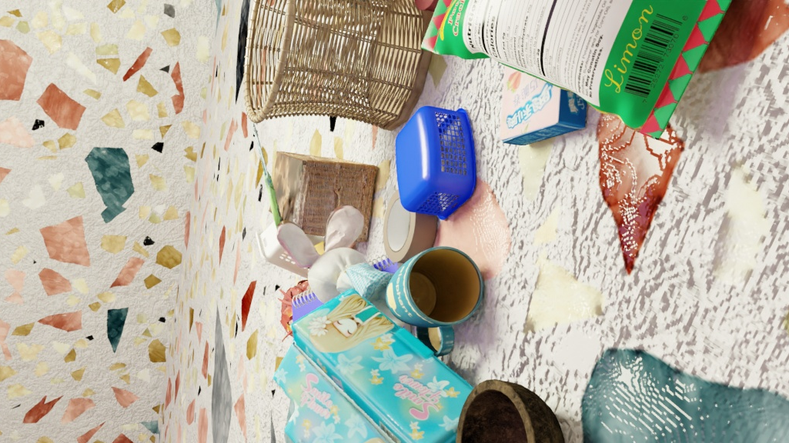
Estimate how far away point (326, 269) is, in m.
0.847
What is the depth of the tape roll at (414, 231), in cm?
87.7
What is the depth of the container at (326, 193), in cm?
109.4
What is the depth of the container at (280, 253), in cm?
117.1
